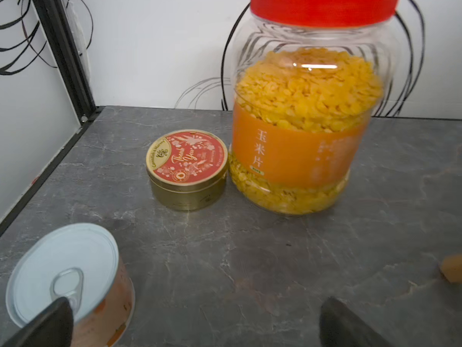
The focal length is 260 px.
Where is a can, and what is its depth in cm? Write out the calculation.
Location: (188, 155)
Opposite edges: (186, 129), (186, 210)
Size in pixels = 210 − 129 = 81 px
Actual size ≈ 10.2 cm
Depth = focal length × actual size ÷ size in pixels = 260 × 10.2 ÷ 81 = 32.7 cm
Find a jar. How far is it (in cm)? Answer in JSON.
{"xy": [315, 49], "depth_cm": 18.9}
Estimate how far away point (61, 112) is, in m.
0.469
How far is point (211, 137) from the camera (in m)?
0.328
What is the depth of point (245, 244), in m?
0.259
